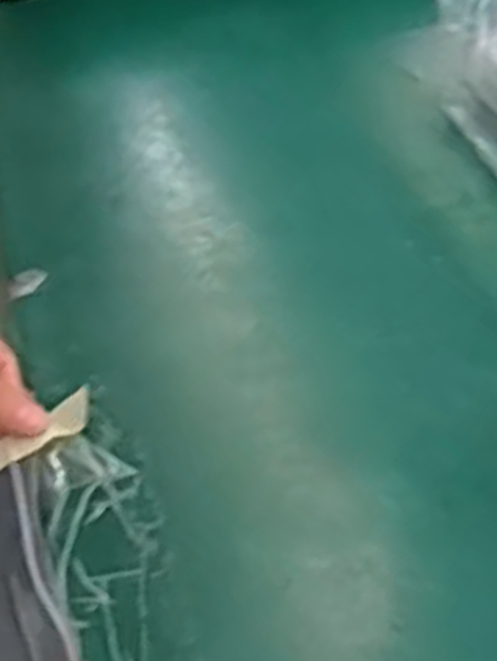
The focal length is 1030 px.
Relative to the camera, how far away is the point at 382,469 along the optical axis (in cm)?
48.9

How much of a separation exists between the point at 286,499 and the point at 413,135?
0.27 meters

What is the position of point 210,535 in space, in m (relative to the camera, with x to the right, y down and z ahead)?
(-0.017, 0.093, 0.478)

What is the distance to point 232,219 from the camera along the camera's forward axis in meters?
0.63

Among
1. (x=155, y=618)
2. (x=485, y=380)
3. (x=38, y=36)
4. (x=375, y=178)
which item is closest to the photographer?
(x=155, y=618)

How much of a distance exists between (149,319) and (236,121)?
178mm

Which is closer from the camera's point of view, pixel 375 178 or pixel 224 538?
pixel 224 538

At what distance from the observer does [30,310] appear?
1.936 ft

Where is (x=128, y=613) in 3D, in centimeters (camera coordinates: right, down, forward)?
(-5.1, 12.2, 45.9)

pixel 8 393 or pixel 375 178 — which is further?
pixel 375 178

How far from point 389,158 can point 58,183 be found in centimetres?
21.2

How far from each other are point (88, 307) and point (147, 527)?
15.1 cm

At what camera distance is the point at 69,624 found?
0.46 m

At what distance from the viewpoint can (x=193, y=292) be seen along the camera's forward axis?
58.4cm

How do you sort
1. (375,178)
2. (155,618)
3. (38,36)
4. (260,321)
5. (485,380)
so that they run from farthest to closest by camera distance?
(38,36) > (375,178) > (260,321) > (485,380) > (155,618)

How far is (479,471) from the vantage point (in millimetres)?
480

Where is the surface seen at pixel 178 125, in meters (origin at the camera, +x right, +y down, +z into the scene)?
(-0.046, -0.136, 0.682)

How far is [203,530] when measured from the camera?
1.577 ft

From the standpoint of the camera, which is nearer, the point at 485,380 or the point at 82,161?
the point at 485,380

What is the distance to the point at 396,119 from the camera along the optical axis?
657 mm

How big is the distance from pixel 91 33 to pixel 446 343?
1.295ft

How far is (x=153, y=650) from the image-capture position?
446mm

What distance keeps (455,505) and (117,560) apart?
15.5 centimetres
